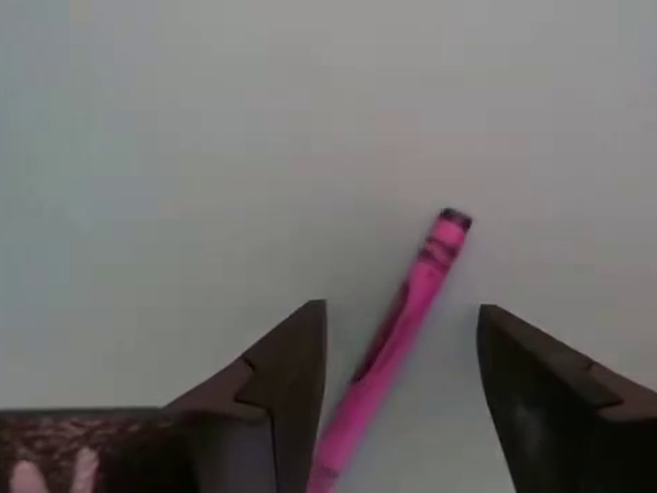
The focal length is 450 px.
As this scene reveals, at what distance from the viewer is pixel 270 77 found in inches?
4.37

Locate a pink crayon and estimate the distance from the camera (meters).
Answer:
[405, 315], 0.106 meters

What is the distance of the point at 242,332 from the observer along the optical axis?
110mm

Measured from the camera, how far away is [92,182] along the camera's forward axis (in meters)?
0.113

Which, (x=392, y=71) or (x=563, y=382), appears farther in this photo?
(x=392, y=71)

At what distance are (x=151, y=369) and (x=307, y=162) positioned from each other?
6.3 centimetres

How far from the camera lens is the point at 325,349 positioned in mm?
107

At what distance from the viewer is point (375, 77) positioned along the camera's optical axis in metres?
0.109

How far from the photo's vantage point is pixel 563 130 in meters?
0.106

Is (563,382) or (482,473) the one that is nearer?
(563,382)

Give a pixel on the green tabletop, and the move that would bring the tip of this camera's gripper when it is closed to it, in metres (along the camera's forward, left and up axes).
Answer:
(123,165), offset (0.005, 0.068, 0.039)

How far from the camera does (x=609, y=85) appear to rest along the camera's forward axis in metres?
0.105

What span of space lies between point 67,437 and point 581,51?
12.5cm

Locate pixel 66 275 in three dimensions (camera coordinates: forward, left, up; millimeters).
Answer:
(113, 63, -7)

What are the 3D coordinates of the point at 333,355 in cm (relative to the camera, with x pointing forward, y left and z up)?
(10.8, -0.1, -2.6)

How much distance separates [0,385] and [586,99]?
15.9 cm

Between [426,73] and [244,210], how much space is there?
56 mm

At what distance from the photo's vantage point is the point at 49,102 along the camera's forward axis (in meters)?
0.114
